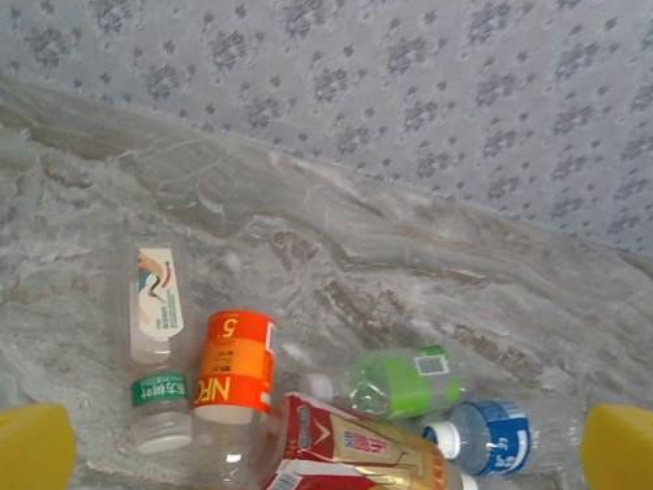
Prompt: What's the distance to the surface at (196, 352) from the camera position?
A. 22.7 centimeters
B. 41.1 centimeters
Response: B.

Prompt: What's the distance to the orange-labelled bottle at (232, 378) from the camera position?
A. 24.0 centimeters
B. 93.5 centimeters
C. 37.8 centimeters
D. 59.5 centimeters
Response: C.

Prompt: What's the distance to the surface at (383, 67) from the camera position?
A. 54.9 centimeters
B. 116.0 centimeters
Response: A.

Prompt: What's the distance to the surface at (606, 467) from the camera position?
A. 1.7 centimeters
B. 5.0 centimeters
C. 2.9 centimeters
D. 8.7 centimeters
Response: D.

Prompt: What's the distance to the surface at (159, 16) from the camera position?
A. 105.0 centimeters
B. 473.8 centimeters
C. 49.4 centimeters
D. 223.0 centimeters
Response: C.

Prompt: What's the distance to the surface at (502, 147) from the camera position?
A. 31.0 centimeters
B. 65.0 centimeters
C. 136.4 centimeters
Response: B.

